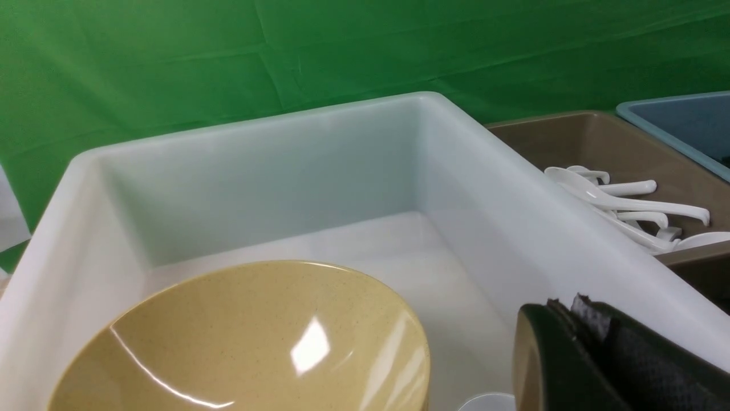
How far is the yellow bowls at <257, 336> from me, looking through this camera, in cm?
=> 40.5cm from the camera.
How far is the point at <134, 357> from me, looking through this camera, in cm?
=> 36.2cm from the camera.
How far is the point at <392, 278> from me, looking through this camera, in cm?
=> 55.3cm from the camera.
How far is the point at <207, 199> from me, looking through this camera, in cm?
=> 58.8cm from the camera.
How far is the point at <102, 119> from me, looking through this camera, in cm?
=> 58.8cm from the camera.
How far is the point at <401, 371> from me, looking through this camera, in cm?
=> 33.3cm from the camera.
